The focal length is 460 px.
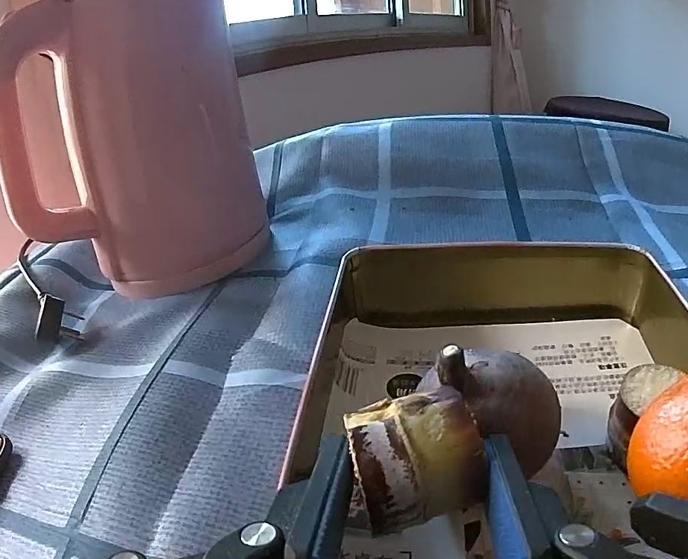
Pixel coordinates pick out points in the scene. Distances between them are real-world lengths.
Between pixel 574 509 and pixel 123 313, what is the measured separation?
283 millimetres

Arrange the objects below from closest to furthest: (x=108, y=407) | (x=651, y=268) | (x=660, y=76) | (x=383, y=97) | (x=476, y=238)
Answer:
(x=651, y=268)
(x=108, y=407)
(x=476, y=238)
(x=383, y=97)
(x=660, y=76)

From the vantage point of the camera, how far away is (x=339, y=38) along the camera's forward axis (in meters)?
1.380

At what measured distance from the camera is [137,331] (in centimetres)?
26.2

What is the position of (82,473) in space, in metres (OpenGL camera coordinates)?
(-0.120, -0.080, -0.166)

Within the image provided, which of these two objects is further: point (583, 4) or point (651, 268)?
point (583, 4)

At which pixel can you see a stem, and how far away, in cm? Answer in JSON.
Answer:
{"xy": [452, 366], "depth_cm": 12.1}

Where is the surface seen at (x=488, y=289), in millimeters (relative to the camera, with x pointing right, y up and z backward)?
(71, -4, -220)

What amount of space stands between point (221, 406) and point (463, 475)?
0.132 m

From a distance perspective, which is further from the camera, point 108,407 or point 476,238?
point 476,238

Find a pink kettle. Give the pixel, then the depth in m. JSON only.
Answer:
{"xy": [138, 128], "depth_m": 0.260}

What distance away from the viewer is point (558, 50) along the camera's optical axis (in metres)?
2.158

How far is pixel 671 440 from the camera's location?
0.080 meters

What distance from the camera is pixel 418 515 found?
95mm

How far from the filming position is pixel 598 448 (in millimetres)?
148

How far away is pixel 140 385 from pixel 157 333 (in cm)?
4.9

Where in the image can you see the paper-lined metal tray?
[332,292]

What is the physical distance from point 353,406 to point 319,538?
0.107 m

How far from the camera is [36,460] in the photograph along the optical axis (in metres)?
0.178

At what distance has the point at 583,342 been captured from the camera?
20.0cm
